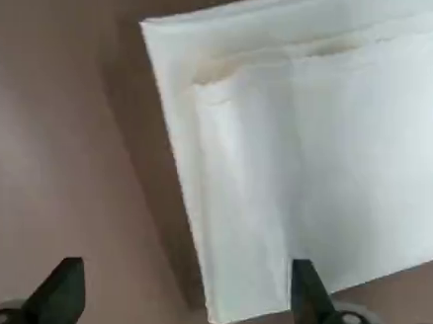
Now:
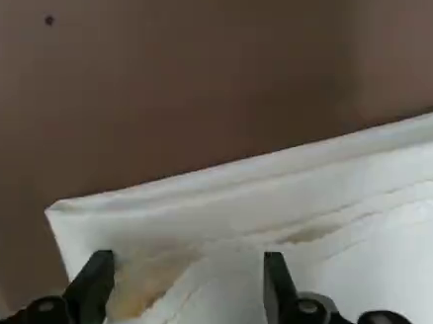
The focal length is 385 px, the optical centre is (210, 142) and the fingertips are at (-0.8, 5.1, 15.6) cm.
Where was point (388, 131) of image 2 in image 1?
out of view
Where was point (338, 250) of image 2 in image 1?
[357, 66]
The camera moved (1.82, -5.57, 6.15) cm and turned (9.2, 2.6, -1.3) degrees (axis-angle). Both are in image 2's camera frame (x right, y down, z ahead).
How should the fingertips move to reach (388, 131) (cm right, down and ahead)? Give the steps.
Same point in image 1: out of view, so can't triangulate
Depth ≈ 18.5 cm
Right of the camera = (x − centre x) × depth ÷ focal length = (388 − 210) × 18.5 ÷ 385 = 8.6 cm
Down from the camera = (y − centre y) × depth ÷ focal length = (131 − 142) × 18.5 ÷ 385 = -0.5 cm
From the fingertips = (right, down, depth) − fingertips = (8.6, -0.5, 18.5) − (-0.8, 5.1, 15.6) = (9.4, -5.6, 2.9) cm
Is that point where the fingertips would close? no
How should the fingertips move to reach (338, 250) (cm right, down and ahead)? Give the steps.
Same point in image 1: (357, 66)
Lens distortion: small
Corrected for the turn = (357, 66) rotated by (-9.2, -2.6, 1.3) degrees = (336, 133)
Parallax in y = 133 − 250 = -117 px
Pixels from centre = 133 − 142 = -9 px
Depth = (focal length × move down − pixels from centre × move ahead) ÷ parallax = (385 × (-5.57) − (-9) × 6.15) ÷ (-117) = (-2144.45 − (-55.35)) ÷ (-117) = -2089.1 ÷ (-117) = 17.9 cm
Right of the camera = (x − centre x) × depth ÷ focal length = (338 − 210) × 17.9 ÷ 385 = 6.0 cm
Down from the camera = (y − centre y) × depth ÷ focal length = (250 − 142) × 17.9 ÷ 385 = 5.0 cm
From the fingertips = (right, down, depth) − fingertips = (6.0, 5.0, 17.9) − (-0.8, 5.1, 15.6) = (6.8, -0.1, 2.3) cm
Is that point where the fingertips would close? no
